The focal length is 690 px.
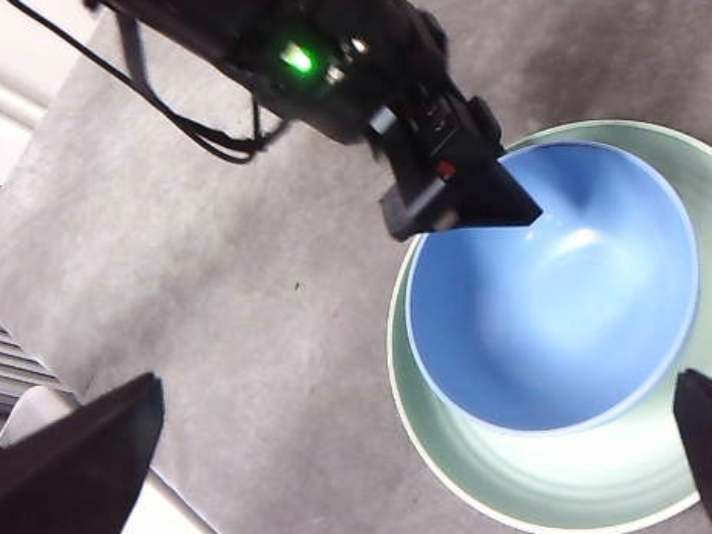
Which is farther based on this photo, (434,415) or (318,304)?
(318,304)

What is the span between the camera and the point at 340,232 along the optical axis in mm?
463

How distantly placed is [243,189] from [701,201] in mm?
336

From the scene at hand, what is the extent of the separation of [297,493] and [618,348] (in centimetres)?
20.4

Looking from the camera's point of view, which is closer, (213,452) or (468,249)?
(468,249)

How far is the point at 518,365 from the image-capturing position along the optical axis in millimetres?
338

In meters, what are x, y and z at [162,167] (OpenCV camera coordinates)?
(-0.167, -0.087, 0.621)

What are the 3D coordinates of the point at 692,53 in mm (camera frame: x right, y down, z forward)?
(178, -113, 351)

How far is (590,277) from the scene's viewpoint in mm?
340

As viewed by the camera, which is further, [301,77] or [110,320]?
[110,320]

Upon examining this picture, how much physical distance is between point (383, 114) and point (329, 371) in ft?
0.653

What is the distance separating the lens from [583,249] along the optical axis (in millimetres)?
347

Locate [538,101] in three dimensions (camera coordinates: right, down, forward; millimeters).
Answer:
(108, -99, 401)

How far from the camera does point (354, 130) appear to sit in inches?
11.00

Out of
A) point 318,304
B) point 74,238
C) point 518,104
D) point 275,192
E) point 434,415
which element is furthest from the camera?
point 74,238

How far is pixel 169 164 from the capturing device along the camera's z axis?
0.618 m

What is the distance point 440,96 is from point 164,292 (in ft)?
1.135

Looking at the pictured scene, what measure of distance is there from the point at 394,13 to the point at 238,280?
11.37 inches

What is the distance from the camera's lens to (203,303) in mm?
523

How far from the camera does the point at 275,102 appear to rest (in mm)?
269

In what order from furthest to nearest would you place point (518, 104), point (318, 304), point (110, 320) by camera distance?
1. point (110, 320)
2. point (318, 304)
3. point (518, 104)

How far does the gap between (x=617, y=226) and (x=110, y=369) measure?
403mm

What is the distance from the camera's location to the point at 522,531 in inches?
12.90
